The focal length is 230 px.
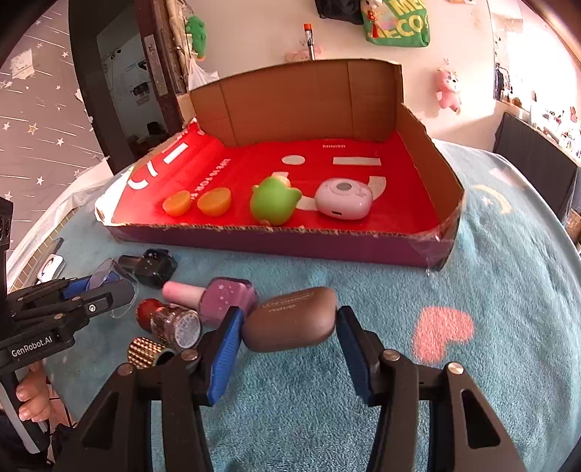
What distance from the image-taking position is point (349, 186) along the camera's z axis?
195mm

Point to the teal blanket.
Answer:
(511,361)

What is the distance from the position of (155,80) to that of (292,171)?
0.62 metres

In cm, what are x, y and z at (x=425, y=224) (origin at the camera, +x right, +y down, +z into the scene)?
(10.8, -1.1, 16.0)

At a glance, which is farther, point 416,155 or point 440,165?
point 416,155

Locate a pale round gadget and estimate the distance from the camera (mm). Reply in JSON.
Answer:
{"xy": [343, 200], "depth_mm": 185}

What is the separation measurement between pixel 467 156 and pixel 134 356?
49.9 centimetres

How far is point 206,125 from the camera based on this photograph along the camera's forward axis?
0.37m

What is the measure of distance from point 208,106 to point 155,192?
0.19 metres

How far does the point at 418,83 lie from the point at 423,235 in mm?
1239

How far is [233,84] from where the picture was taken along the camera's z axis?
12.22 inches

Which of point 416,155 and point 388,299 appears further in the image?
point 416,155

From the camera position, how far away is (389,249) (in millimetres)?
138

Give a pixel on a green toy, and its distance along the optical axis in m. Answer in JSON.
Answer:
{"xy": [274, 205], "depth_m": 0.190}

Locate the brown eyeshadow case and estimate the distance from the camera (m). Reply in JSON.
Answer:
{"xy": [290, 319], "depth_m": 0.103}

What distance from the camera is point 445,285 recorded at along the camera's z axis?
0.14m

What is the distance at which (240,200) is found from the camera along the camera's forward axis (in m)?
0.25

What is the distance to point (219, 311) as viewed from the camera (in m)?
0.13

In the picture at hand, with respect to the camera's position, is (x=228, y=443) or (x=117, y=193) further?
(x=117, y=193)

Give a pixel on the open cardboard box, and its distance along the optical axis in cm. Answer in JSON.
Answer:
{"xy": [430, 181], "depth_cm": 16.0}

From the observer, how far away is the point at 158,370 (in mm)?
63

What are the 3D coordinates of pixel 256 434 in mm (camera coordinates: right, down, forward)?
(-18, 105, 87)

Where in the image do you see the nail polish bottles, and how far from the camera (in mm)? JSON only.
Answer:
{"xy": [210, 297], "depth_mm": 141}
